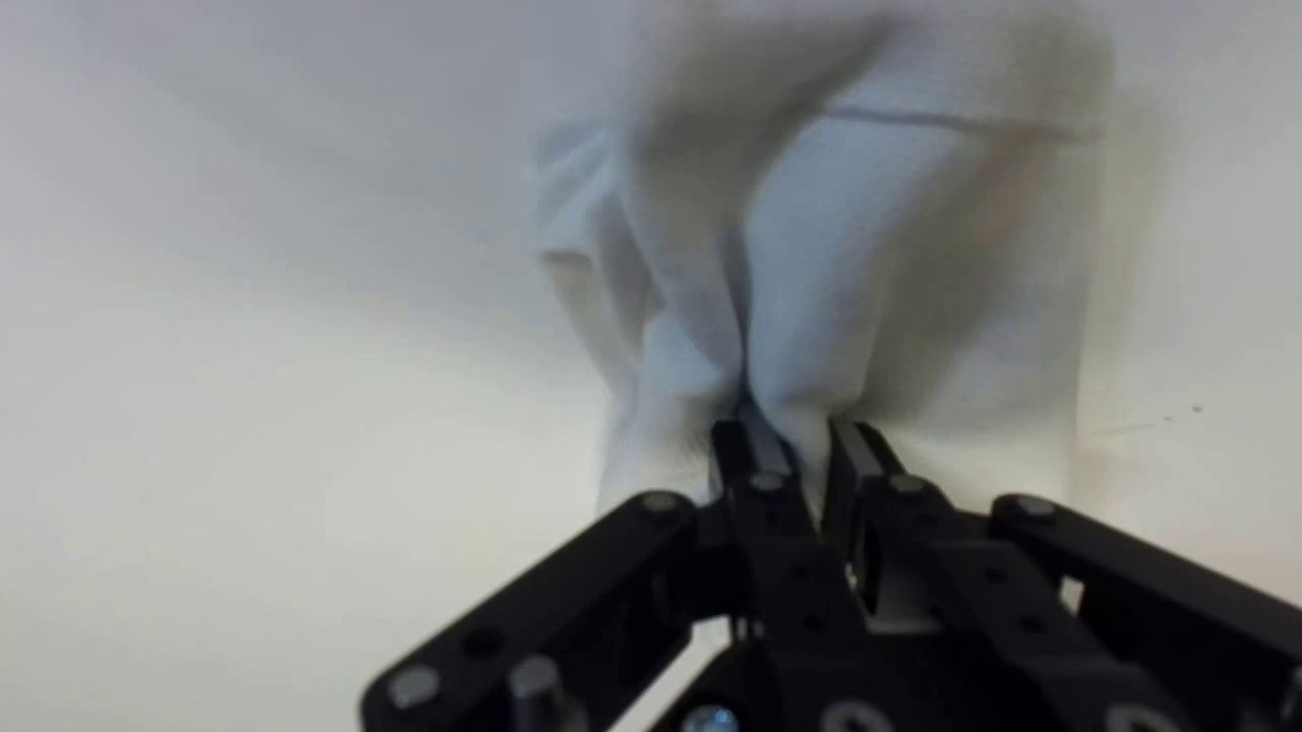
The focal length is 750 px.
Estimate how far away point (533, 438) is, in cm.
19.9
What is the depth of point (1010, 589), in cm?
9.6
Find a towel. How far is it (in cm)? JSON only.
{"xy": [820, 159], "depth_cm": 15.0}
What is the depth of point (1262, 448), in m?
0.20
